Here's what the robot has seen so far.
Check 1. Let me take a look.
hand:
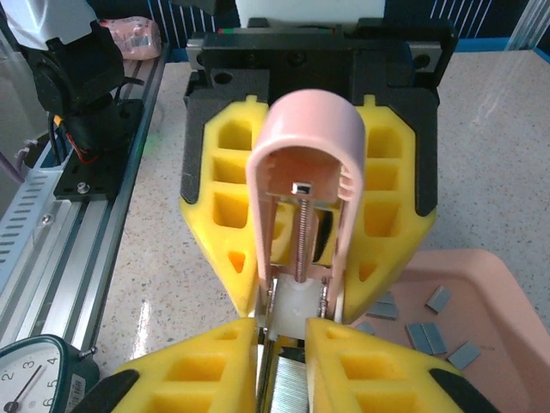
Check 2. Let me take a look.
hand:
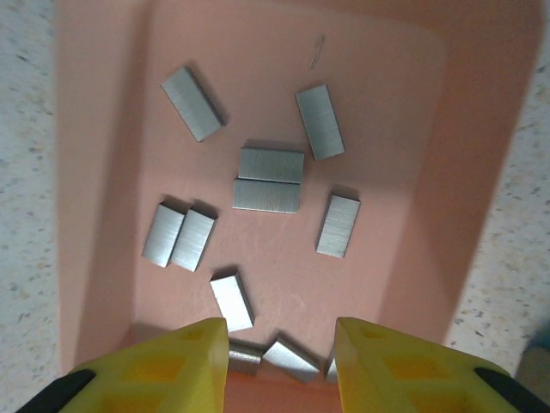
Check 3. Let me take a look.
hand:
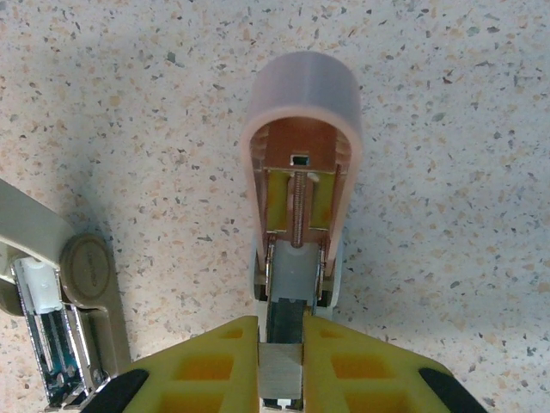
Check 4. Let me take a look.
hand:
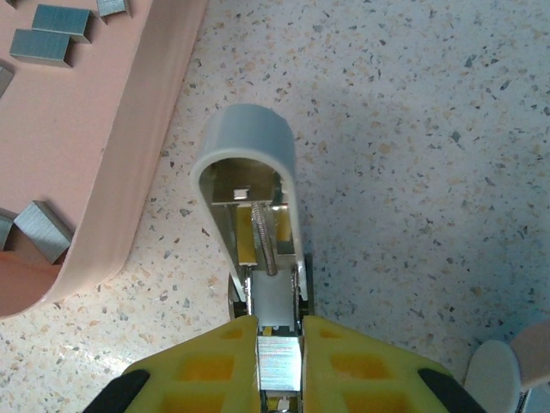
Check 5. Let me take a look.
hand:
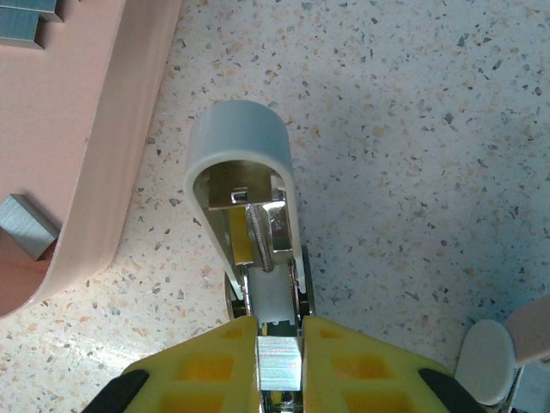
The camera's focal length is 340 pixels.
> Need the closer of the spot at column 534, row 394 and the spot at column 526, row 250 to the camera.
the spot at column 534, row 394
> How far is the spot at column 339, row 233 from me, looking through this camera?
0.13m
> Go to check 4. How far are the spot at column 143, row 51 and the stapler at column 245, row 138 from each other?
0.06m
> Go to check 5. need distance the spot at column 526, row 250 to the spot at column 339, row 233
0.07m
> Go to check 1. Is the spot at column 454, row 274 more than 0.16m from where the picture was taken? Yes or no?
yes
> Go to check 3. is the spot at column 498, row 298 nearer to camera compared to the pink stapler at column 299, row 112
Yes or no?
no
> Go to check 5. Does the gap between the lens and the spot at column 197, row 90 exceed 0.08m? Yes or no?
yes
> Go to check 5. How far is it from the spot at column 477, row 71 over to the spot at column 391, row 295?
0.09m
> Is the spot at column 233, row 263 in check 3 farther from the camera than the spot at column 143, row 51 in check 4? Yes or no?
yes
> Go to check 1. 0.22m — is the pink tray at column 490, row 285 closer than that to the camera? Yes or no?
no
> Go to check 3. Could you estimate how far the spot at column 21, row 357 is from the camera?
0.13m
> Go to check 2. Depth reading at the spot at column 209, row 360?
0.07m
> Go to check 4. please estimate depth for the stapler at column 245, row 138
0.06m
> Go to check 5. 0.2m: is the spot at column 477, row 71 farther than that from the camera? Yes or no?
no
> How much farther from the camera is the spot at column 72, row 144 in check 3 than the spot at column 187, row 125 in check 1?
0.02m
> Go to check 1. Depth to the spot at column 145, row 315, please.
0.30m
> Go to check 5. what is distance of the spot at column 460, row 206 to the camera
0.13m
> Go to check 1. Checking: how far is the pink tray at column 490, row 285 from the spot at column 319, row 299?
0.28m
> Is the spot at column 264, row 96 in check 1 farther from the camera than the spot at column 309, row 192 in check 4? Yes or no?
no
